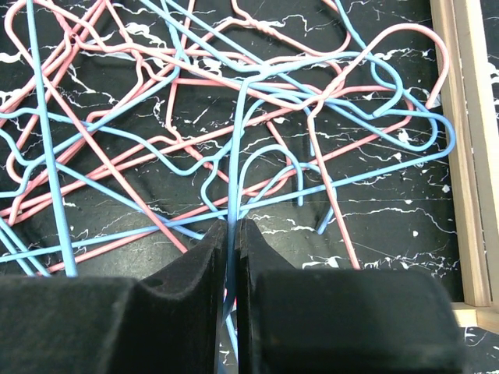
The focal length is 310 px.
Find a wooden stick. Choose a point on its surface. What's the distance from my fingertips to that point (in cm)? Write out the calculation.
Where the fingertips would meet: at (233, 224), depth ≈ 14.9 cm
Wooden stick: at (465, 191), depth ≈ 24.0 cm
Ahead = object depth − fingertip depth = 24.0 − 14.9 = 9.1 cm
Right of the fingertips ≈ 17.8 cm
Down from the fingertips ≈ -1.6 cm
Distance = √(ahead² + right² + down²) = √(9.1² + 17.8² + (-1.6)²) = 20.1 cm
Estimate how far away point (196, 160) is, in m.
0.25
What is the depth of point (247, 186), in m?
0.25
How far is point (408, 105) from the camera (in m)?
0.26
